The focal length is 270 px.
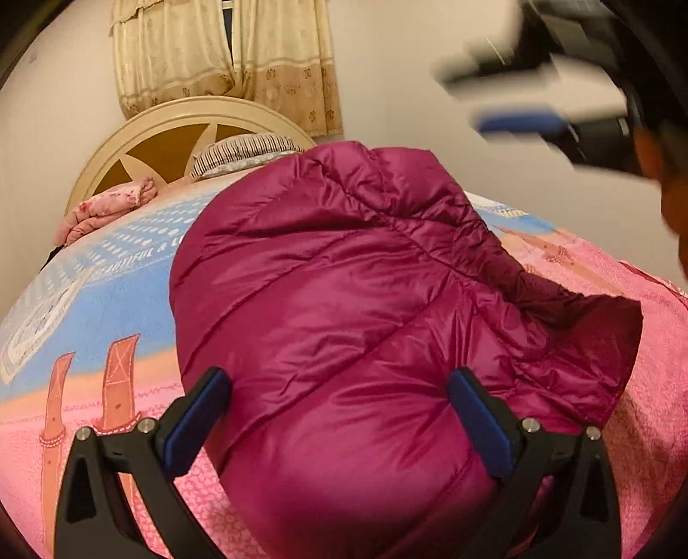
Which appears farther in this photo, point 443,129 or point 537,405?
point 443,129

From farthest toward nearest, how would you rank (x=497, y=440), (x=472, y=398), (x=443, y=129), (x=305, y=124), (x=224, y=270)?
1. (x=305, y=124)
2. (x=443, y=129)
3. (x=224, y=270)
4. (x=472, y=398)
5. (x=497, y=440)

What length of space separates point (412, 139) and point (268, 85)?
1061mm

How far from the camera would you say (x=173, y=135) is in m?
1.148

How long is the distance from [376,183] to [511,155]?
4.539 ft

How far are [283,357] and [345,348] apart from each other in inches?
1.09

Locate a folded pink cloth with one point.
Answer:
(108, 207)

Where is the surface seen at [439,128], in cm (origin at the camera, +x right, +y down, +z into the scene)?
(64.9, -104.7, 133.3)

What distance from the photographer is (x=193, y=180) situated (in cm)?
116.5

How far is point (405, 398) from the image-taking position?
10.1cm

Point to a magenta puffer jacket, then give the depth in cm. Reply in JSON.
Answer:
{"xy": [344, 310], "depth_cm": 12.7}

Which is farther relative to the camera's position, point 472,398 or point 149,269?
point 149,269

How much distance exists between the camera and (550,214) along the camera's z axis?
953 millimetres

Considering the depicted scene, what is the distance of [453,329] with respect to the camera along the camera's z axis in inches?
5.02

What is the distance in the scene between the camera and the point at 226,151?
3.891 ft

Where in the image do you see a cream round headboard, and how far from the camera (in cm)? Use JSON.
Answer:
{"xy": [172, 125], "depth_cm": 110.9}

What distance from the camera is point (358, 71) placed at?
56.74 inches

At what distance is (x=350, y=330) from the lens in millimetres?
121

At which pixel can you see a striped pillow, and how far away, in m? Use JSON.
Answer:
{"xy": [245, 151], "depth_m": 1.213}

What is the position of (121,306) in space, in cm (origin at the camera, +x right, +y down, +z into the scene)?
(-35.8, 2.1, 32.9)

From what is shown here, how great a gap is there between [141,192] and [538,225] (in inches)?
59.30
